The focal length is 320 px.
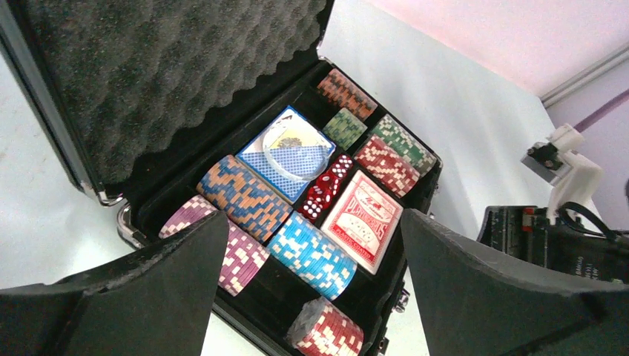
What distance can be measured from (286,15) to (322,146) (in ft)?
0.413

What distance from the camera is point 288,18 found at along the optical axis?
0.975 feet

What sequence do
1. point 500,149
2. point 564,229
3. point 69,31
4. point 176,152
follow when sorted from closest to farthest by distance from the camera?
1. point 69,31
2. point 176,152
3. point 564,229
4. point 500,149

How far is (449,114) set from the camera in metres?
0.549

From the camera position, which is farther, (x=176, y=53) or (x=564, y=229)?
(x=564, y=229)

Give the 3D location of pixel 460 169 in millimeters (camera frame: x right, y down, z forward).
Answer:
(222, -14, 489)

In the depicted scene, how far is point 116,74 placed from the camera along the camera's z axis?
0.167 meters

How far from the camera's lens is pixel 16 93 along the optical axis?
0.239m

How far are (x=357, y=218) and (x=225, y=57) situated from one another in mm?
182

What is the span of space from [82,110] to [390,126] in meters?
0.290

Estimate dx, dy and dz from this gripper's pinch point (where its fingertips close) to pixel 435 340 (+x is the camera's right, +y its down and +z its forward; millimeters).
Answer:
(43, 37, -43)

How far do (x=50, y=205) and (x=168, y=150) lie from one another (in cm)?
8.6

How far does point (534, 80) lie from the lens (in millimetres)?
806

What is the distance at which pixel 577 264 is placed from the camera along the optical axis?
0.243 m

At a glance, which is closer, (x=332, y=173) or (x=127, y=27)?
(x=127, y=27)

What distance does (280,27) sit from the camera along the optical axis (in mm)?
295

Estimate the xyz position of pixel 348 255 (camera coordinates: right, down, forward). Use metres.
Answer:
(0.026, 0.062, 0.259)

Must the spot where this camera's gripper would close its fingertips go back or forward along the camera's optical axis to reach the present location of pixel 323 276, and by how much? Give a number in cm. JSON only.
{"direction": "forward", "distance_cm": 9.3}

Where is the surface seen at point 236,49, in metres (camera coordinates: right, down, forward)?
(-0.064, -0.103, 0.252)

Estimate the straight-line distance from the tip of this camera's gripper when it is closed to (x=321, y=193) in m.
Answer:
0.149

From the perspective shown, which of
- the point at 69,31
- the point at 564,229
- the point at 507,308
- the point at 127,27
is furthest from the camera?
the point at 564,229

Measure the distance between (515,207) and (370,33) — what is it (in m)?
0.399

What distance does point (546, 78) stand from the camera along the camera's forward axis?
80.2cm

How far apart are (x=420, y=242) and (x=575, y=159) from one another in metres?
0.228

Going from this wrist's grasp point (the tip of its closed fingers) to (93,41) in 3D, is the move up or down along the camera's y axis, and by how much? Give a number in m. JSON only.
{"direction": "up", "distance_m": 0.081}

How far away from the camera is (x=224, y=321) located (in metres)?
0.222

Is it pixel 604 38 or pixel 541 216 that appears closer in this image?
pixel 541 216
